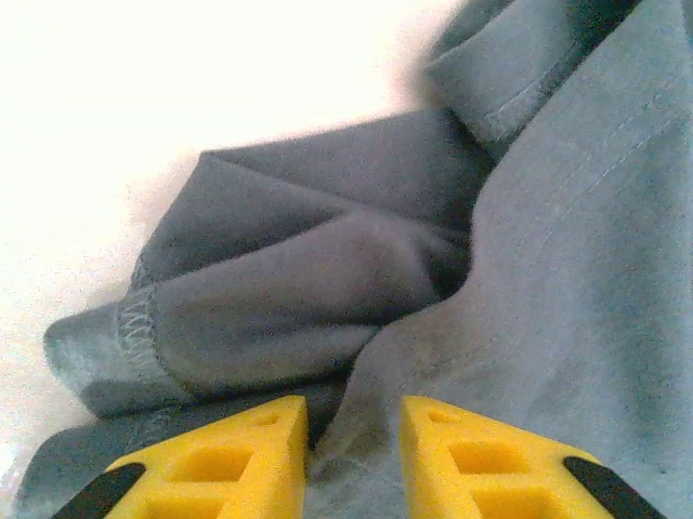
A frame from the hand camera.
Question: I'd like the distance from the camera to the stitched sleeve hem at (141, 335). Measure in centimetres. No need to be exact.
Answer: 8 cm

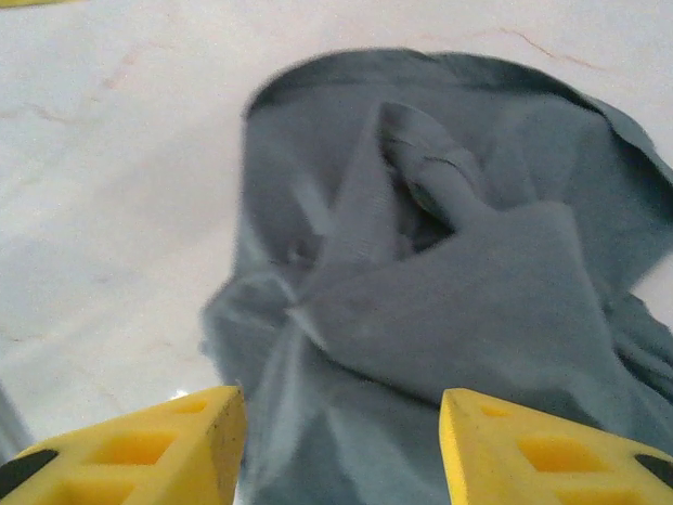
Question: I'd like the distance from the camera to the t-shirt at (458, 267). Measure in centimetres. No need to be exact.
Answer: 16 cm

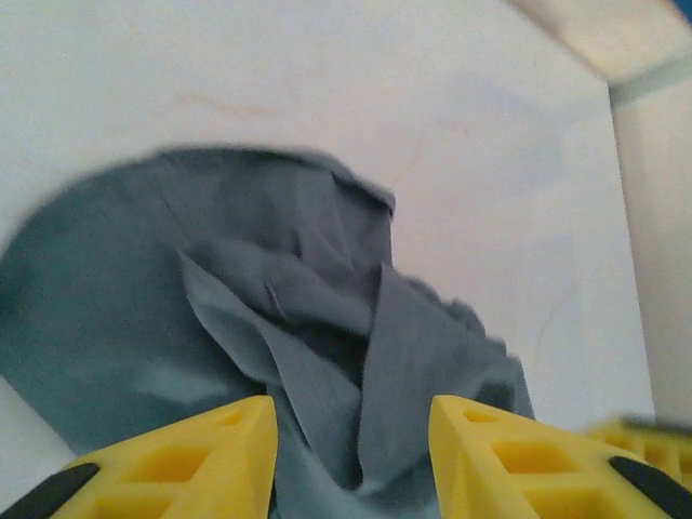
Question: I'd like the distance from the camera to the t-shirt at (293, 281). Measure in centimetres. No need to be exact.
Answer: 23 cm

